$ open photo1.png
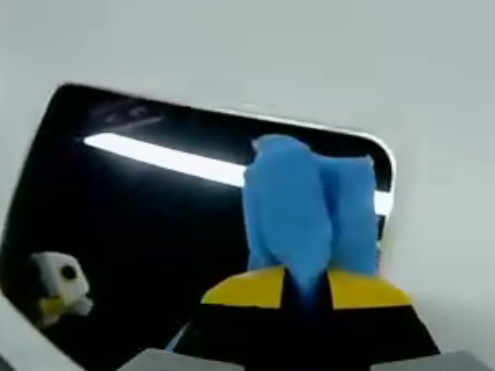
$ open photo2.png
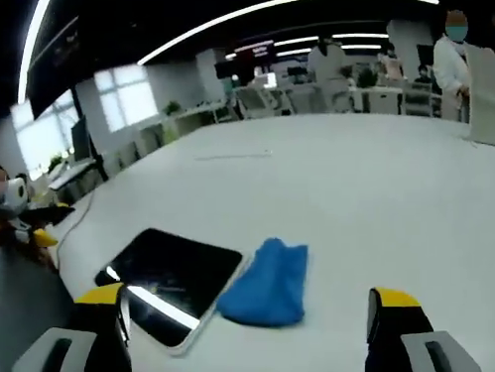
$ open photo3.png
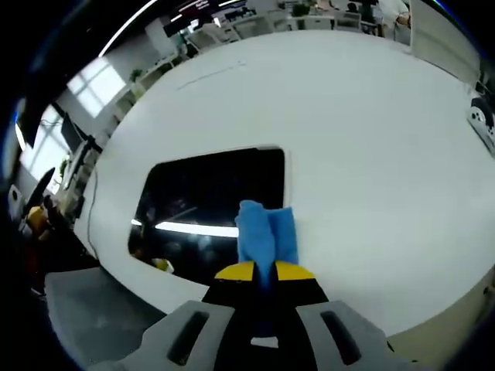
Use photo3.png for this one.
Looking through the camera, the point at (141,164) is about 28 cm away.
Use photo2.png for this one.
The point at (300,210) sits 33 cm from the camera.
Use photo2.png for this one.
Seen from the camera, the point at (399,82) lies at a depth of 267 cm.
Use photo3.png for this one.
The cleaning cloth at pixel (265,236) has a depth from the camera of 11 cm.
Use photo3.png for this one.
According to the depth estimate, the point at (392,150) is 14 cm from the camera.
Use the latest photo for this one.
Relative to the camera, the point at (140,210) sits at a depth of 21 cm.
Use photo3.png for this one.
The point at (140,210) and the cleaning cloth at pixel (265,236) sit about 21 cm from each other.
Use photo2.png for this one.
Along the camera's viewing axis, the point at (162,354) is 15 cm out.
